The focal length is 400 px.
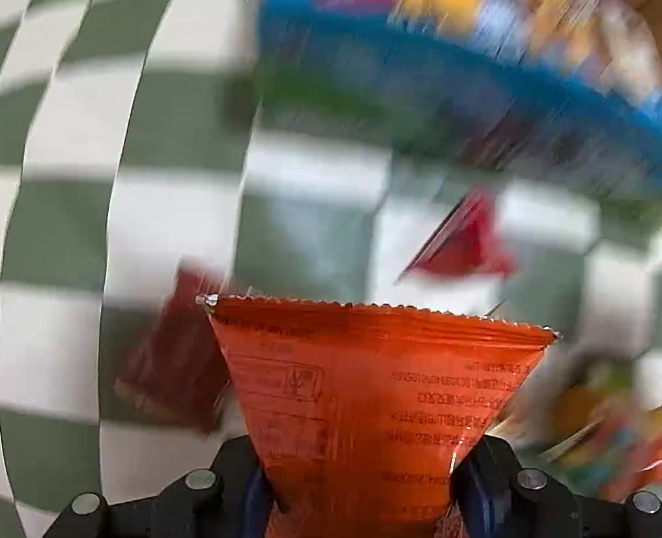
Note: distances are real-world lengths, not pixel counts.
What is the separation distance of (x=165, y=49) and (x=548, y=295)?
272 mm

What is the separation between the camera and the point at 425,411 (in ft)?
0.24

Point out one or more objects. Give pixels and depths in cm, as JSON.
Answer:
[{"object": "orange snack packet", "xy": [373, 408], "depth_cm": 7.4}, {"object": "dark brown packet", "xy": [171, 363], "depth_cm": 18.8}, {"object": "red packet", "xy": [463, 240], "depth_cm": 20.5}, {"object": "blue-fronted cardboard box", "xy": [489, 71], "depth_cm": 13.5}, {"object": "checkered tablecloth", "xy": [33, 195], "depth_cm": 18.1}]

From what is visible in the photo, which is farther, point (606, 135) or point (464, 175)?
point (464, 175)

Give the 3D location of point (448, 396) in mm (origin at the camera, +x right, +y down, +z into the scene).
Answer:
(23, 25, 73)

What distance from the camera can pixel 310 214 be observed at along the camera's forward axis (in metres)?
0.20

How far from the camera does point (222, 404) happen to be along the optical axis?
0.19 metres

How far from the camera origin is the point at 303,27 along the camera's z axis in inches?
4.99

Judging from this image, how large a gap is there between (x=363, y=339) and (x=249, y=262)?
0.437 ft

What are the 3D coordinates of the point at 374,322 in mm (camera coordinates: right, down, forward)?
(8, 10, 72)

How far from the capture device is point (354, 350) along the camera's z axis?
0.241 feet

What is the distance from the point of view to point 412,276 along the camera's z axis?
0.677 ft

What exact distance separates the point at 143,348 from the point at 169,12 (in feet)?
0.66

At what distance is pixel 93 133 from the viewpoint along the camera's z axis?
187 millimetres

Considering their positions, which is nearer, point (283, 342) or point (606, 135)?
point (283, 342)

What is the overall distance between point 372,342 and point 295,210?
0.14 m

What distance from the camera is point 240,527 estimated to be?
0.06m

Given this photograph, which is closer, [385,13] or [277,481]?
[277,481]
